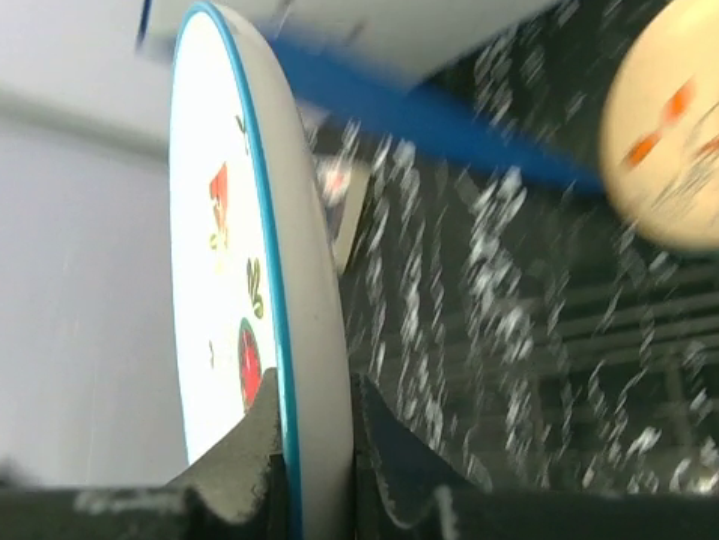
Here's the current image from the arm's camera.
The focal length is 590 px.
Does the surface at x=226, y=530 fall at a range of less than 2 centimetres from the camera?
no
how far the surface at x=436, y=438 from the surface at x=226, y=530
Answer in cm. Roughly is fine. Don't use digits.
fifty-seven centimetres
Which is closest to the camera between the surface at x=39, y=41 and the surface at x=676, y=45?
the surface at x=676, y=45
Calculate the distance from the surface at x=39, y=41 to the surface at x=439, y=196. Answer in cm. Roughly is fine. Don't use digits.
forty-nine centimetres
